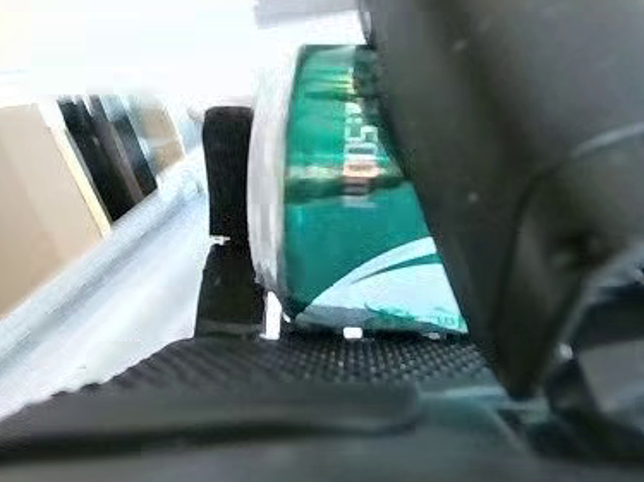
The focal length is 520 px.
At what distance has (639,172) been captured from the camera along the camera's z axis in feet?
0.146

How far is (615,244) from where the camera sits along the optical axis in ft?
0.146

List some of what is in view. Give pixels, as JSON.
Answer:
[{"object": "can", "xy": [342, 206]}]

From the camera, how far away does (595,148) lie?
0.046 m

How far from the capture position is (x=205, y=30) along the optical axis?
0.264m
